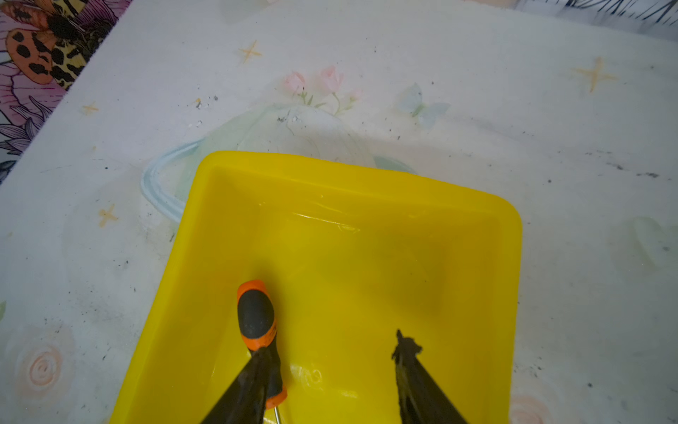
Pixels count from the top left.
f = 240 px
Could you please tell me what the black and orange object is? A screwdriver
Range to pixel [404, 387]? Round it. 8 cm.
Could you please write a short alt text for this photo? A robot gripper reaches over a yellow bin holding a screwdriver, on a pale surface with a floral pattern.
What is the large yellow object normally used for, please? Holding or storing things
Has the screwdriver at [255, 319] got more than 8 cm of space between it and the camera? Yes.
